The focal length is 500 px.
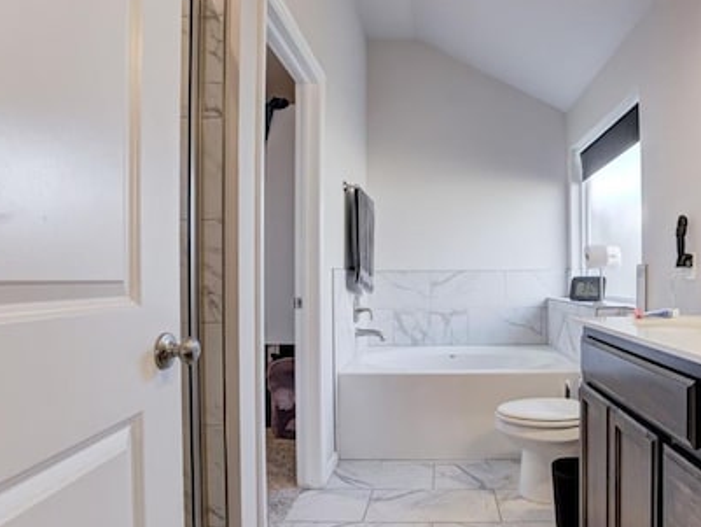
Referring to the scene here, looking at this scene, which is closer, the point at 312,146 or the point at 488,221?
the point at 312,146

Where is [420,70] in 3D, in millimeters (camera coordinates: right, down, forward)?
(555, -1464, 3879)

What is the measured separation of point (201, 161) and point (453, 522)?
171 cm

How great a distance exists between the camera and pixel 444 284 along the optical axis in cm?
376

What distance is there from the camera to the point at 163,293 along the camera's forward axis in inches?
38.0

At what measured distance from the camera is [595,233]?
3.42 metres

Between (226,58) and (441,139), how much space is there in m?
2.54

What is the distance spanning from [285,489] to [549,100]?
315 centimetres

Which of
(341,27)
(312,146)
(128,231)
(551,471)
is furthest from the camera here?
(341,27)

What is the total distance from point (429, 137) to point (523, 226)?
990 mm

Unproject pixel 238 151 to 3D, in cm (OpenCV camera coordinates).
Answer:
(-31, -32, 152)

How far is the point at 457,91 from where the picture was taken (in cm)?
383

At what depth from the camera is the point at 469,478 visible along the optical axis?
2.48 metres

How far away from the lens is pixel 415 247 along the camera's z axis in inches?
150

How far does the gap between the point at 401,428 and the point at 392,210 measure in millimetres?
1681

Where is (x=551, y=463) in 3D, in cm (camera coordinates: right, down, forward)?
(91, 90, 212)

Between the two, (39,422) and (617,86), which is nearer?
(39,422)

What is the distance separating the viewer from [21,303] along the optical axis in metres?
0.65

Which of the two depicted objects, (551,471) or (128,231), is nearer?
(128,231)

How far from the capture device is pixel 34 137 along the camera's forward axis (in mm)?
671

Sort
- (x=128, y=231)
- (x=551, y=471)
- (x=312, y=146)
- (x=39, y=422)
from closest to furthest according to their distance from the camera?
(x=39, y=422) < (x=128, y=231) < (x=551, y=471) < (x=312, y=146)

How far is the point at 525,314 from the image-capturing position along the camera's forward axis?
367cm

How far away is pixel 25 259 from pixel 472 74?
3721 millimetres
